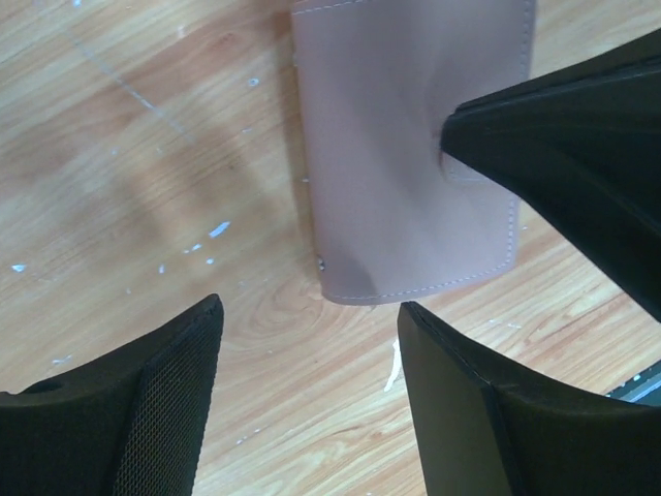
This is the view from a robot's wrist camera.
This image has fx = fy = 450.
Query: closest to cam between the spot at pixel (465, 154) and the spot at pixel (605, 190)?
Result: spot at pixel (605, 190)
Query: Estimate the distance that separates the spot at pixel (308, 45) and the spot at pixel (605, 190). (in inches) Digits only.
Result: 3.7
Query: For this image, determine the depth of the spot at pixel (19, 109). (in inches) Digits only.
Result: 5.3
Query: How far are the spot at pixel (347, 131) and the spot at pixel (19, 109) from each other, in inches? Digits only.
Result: 4.1
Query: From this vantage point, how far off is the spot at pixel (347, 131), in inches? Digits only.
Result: 5.8
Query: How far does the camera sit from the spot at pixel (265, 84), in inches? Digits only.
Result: 6.1
